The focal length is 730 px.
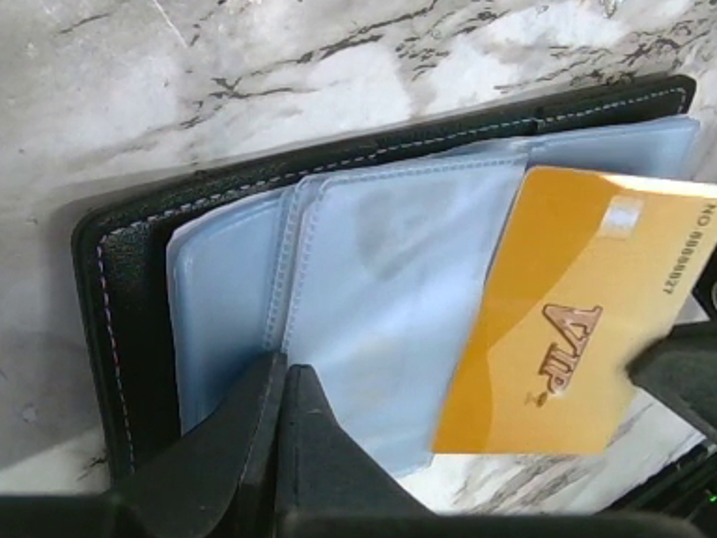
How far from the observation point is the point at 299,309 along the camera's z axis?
0.14 m

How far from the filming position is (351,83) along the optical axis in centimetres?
13.0

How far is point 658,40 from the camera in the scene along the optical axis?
18.1 centimetres

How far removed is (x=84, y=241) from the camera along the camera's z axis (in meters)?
0.11

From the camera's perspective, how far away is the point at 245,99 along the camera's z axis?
0.387 ft

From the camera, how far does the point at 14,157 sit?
0.10m

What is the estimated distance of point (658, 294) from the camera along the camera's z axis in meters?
0.18

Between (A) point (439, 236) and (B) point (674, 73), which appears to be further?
(B) point (674, 73)

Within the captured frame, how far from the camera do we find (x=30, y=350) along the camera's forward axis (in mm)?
118

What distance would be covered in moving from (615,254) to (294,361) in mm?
80

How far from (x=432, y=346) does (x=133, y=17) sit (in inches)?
3.99

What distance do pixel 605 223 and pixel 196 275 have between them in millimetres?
96

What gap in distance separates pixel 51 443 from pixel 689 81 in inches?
6.82

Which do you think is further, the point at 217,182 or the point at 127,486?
the point at 217,182

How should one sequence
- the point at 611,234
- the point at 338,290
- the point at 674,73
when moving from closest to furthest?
the point at 338,290 → the point at 611,234 → the point at 674,73

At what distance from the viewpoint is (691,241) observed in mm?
177

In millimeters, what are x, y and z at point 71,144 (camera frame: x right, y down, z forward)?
(-42, -18, 104)

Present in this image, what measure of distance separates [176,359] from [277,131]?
0.04 metres

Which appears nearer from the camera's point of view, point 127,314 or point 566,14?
point 127,314

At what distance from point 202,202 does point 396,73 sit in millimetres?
44

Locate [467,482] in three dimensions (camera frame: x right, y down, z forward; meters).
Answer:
(0.038, 0.076, 0.260)

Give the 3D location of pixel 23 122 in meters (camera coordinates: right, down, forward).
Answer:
(-0.046, -0.020, 0.098)

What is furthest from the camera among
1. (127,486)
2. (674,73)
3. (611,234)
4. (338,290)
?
(674,73)
